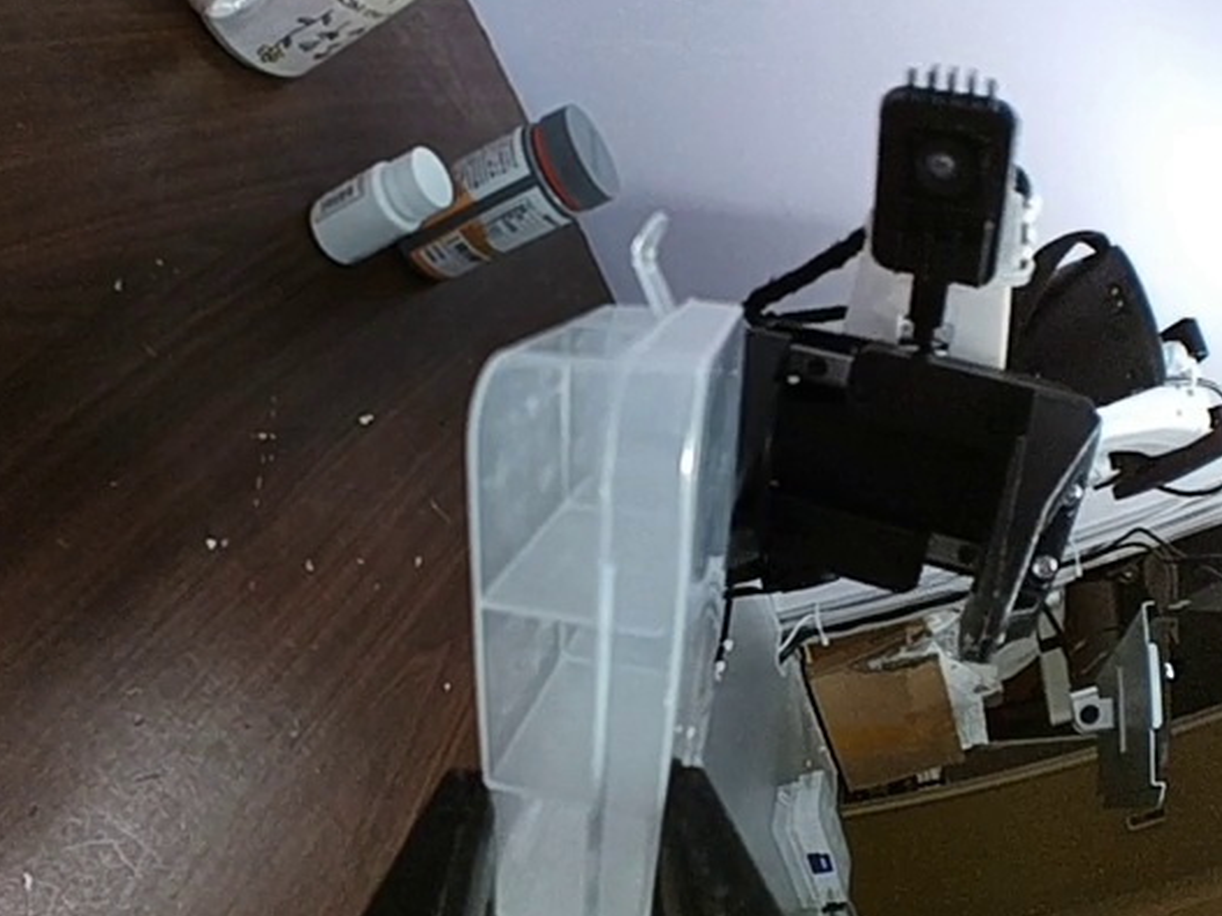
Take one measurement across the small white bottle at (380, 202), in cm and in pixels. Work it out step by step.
True span ≈ 3.1 cm
Opposite edges: (364, 174), (399, 237)
Apparent span = √((399 − 364)² + (237 − 174)²) = 72 px
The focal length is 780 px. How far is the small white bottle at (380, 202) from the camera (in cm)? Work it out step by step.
Distance = focal length × true span ÷ apparent span = 780 × 3.1 ÷ 72 = 33.6 cm
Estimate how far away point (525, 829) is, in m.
0.082
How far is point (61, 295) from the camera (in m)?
0.205
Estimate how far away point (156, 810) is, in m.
0.179
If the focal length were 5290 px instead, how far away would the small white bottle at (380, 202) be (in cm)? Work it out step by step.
Distance = focal length × true span ÷ apparent span = 5290 × 3.1 ÷ 72 = 227.8 cm
